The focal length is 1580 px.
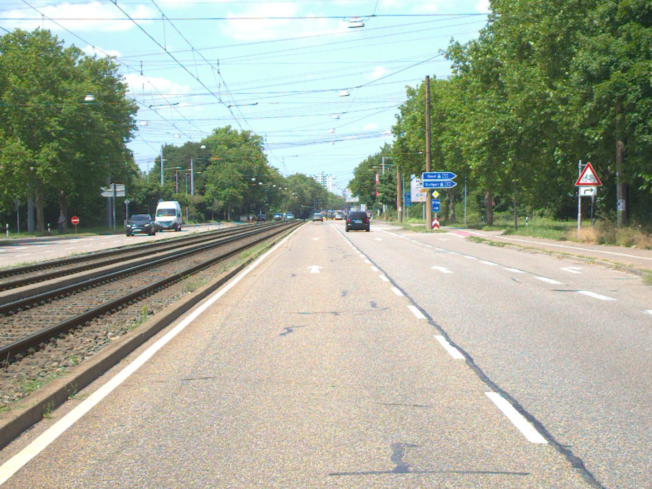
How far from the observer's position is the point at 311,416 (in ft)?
40.3

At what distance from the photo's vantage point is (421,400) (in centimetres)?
1345

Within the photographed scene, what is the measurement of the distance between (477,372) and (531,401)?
2.35 m

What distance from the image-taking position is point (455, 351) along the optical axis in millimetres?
18091

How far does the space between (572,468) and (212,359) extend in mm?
7836

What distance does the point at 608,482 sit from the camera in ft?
30.9

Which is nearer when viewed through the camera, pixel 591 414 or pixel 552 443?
pixel 552 443

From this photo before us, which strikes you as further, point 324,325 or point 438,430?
point 324,325

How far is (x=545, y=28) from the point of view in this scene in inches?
2418

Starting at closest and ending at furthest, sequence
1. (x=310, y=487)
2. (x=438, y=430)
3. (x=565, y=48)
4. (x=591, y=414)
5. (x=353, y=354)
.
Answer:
1. (x=310, y=487)
2. (x=438, y=430)
3. (x=591, y=414)
4. (x=353, y=354)
5. (x=565, y=48)

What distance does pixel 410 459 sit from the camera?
1015 cm

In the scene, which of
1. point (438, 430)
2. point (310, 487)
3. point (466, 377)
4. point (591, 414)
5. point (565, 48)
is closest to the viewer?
point (310, 487)

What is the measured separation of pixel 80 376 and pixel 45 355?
2.54 metres

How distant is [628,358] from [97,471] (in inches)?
357

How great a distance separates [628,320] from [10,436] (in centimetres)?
1428

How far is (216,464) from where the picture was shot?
32.8 feet

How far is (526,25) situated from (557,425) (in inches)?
2526

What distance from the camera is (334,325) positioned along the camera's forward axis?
2220 cm

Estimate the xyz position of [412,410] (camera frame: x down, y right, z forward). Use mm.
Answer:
(1338, 702, 12765)

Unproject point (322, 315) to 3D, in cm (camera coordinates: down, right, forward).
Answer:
(108, -6, 2435)

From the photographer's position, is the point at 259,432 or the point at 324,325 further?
the point at 324,325

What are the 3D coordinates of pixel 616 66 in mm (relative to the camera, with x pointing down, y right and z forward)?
(-5985, 9847, 53370)

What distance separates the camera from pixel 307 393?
13.9m
